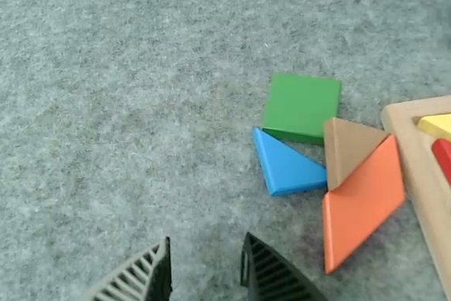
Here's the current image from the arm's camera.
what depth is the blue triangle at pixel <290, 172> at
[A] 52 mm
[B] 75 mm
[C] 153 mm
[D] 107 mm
[C] 153 mm
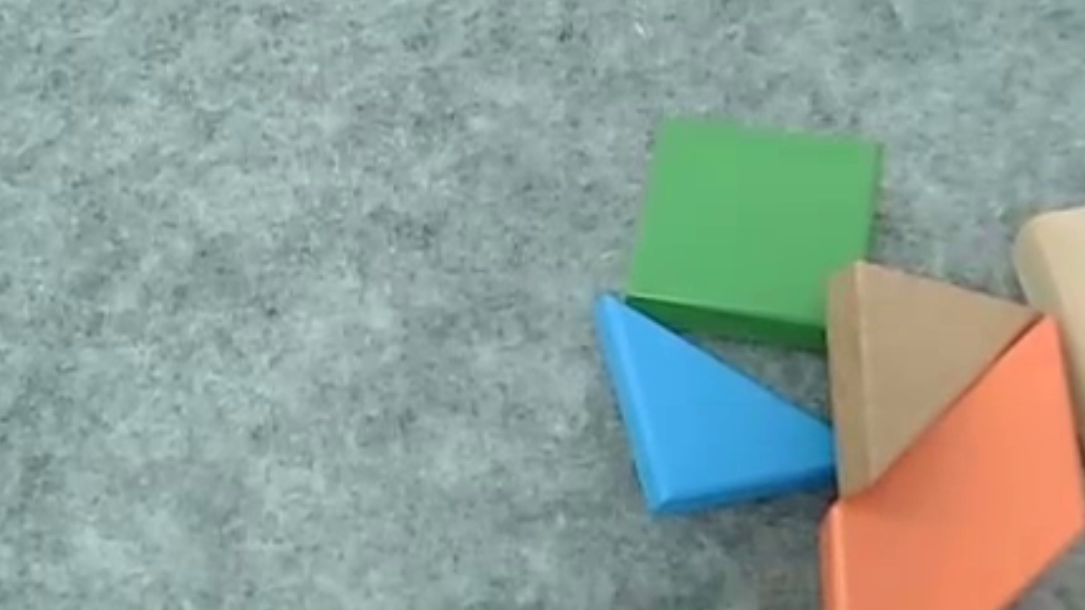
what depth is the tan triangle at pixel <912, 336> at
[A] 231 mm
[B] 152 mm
[B] 152 mm
